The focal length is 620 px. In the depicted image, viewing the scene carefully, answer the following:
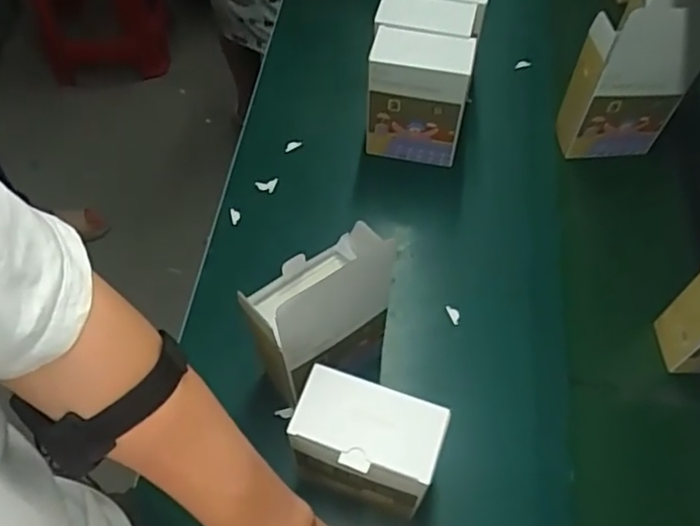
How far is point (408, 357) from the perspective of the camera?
71.3 cm

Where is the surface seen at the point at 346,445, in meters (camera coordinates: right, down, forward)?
(-0.003, 0.145, 0.492)

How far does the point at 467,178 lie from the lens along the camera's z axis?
82.9 centimetres

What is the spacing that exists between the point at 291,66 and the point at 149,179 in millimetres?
1160

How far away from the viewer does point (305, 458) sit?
21.52 inches

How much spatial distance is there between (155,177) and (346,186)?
1404mm

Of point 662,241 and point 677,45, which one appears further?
point 662,241

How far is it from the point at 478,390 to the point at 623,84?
0.416 metres

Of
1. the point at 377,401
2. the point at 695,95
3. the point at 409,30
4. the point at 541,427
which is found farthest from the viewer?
the point at 695,95

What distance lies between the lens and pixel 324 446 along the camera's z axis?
49.4cm

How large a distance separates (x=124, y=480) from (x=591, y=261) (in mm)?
665

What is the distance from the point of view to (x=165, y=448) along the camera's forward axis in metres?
0.375

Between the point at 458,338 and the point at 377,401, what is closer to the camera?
the point at 377,401

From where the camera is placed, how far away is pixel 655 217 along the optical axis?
0.870 m

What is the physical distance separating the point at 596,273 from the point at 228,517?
2.157 feet

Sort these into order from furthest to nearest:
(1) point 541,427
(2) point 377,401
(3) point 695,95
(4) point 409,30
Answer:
(3) point 695,95 > (4) point 409,30 > (1) point 541,427 > (2) point 377,401

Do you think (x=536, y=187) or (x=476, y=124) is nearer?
(x=536, y=187)

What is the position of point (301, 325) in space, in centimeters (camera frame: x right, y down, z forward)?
(-4.0, 5.2, 51.6)

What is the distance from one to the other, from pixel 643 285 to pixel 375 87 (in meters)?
0.468

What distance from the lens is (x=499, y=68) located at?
3.056 ft

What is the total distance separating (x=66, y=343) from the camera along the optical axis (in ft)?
1.073

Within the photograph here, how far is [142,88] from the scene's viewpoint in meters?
1.962

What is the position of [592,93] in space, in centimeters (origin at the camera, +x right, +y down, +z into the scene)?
(30.3, -21.2, 77.3)
